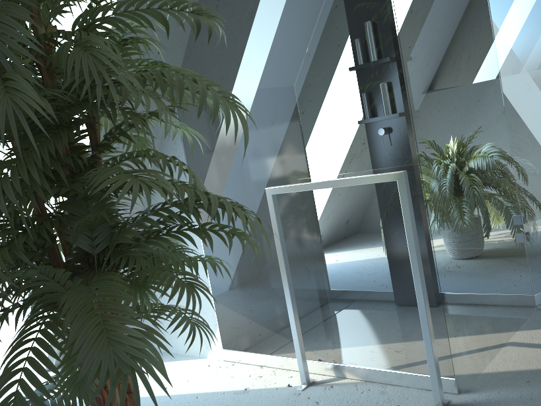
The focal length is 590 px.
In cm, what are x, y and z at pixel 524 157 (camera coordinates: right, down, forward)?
(117, -21, 273)

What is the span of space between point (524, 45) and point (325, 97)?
0.90m

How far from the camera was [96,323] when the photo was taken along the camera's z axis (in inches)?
42.8

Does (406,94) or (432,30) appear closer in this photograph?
(406,94)

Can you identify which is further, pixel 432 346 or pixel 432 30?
pixel 432 30

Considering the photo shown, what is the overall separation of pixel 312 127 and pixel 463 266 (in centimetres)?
133

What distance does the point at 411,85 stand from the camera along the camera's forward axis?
3.15m

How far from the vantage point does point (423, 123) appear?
3.15m

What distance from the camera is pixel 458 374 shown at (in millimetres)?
2374

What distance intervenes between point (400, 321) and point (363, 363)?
28 cm

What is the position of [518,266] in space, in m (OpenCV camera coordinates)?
(1.25, 0.32, 2.98)

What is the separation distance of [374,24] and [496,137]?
3.72ft

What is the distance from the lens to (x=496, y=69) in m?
2.86

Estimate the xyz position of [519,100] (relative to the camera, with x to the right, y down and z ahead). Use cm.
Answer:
(112, -46, 266)

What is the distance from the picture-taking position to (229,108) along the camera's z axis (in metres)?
1.23

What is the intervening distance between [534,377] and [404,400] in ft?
1.61

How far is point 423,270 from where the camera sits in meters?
2.20

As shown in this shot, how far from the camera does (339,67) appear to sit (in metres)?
2.25

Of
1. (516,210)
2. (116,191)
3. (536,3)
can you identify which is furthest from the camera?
(516,210)

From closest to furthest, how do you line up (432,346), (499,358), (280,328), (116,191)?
(116,191), (432,346), (499,358), (280,328)

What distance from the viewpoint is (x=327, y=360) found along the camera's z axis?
8.44 ft

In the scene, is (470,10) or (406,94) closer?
(406,94)

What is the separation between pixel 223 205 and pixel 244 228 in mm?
148
